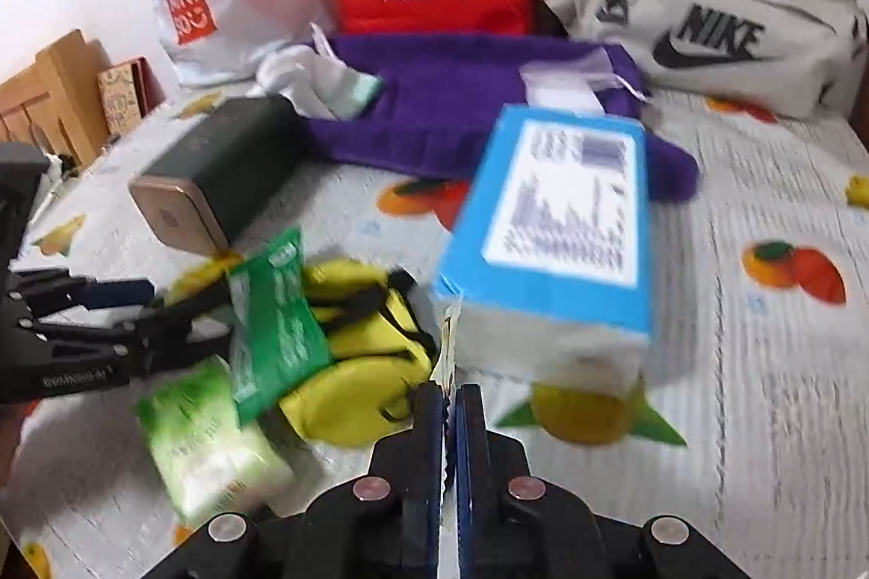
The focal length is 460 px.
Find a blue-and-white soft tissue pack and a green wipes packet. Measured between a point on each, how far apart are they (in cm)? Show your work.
Blue-and-white soft tissue pack: at (544, 265), depth ≈ 18.2 cm
Green wipes packet: at (216, 468), depth ≈ 16.3 cm
Difference across the image ≈ 16.0 cm
Depth difference = 18.2 - 16.3 = 1.9 cm
Straight-line distance = sqrt(difference across the image^2 + depth difference^2) = sqrt(16.0^2 + 1.9^2) = 16.1 cm
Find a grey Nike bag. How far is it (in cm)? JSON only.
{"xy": [710, 19], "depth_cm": 33.8}
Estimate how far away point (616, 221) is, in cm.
19.6
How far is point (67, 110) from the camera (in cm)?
72.2
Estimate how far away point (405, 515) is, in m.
0.07
